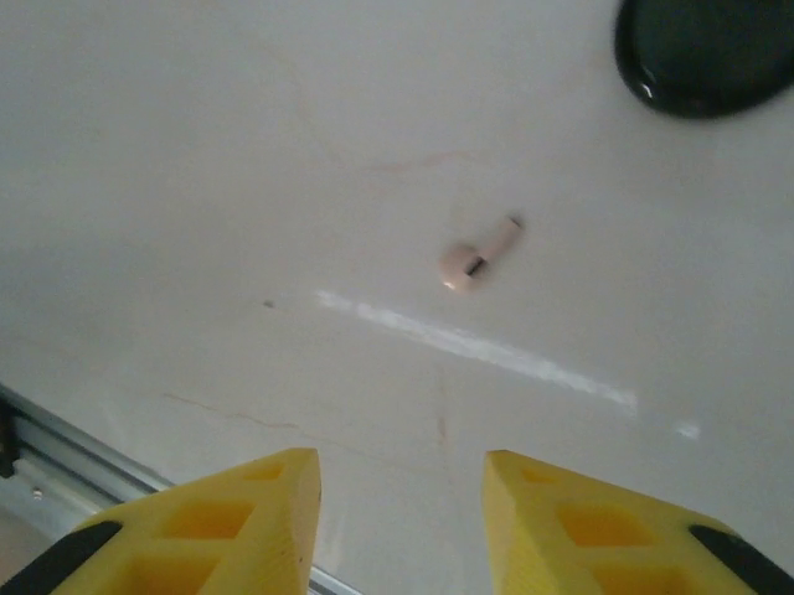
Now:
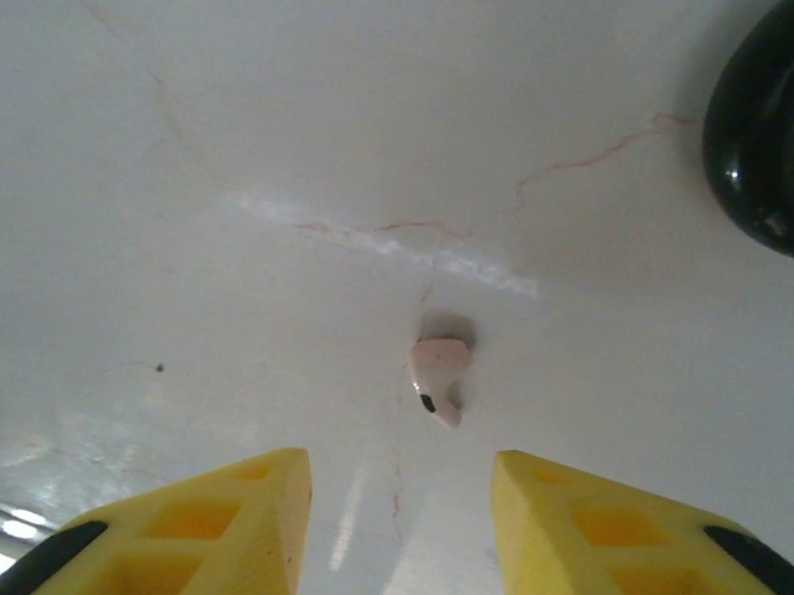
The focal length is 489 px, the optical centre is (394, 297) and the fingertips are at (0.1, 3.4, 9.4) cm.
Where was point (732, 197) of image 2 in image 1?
[653, 101]
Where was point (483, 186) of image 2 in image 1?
[486, 120]
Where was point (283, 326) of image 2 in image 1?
[358, 252]
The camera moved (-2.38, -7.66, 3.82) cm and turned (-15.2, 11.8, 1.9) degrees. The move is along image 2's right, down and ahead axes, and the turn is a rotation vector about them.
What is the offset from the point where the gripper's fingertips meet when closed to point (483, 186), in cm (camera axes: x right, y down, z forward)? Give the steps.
Same point in image 1: (486, 120)
Lens distortion: small
Corrected for the turn = (486, 120) rotated by (15.2, -11.8, -1.9) degrees = (381, -44)
Disparity in y = -44 - 186 = -230 px
Pixels from centre = -44 - 297 = -341 px
Depth = (focal length * move down - pixels from centre * move ahead) / disparity = (489 * (-7.66) - (-341) * 3.82) / (-230) = (-3745.74 - (-1302.62)) / (-230) = -2443.12 / (-230) = 10.6 cm
Right of the camera = (x - centre x) * depth / focal length = (483 - 394) * 10.6 / 489 = 1.9 cm
Down from the camera = (y - centre y) * depth / focal length = (186 - 297) * 10.6 / 489 = -2.4 cm
From the fingertips = (right, down, depth) - fingertips = (1.9, -2.4, 10.6) - (0.1, 3.4, 9.4) = (1.8, -5.8, 1.2) cm
If I closed now, would that point be between the fingertips? no
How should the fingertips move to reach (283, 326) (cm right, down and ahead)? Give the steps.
Same point in image 1: (358, 252)
Lens distortion: small
Corrected for the turn = (358, 252) rotated by (15.2, -11.8, -1.9) degrees = (243, 113)
Disparity in y = 113 - 326 = -213 px
Pixels from centre = 113 - 297 = -184 px
Depth = (focal length * move down - pixels from centre * move ahead) / disparity = (489 * (-7.66) - (-184) * 3.82) / (-213) = (-3745.74 - (-702.88)) / (-213) = -3042.86 / (-213) = 14.3 cm
Right of the camera = (x - centre x) * depth / focal length = (283 - 394) * 14.3 / 489 = -3.2 cm
Down from the camera = (y - centre y) * depth / focal length = (326 - 297) * 14.3 / 489 = 0.8 cm
From the fingertips = (right, down, depth) - fingertips = (-3.2, 0.8, 14.3) - (0.1, 3.4, 9.4) = (-3.3, -2.6, 4.9) cm
If I closed now, would that point be between the fingertips? no
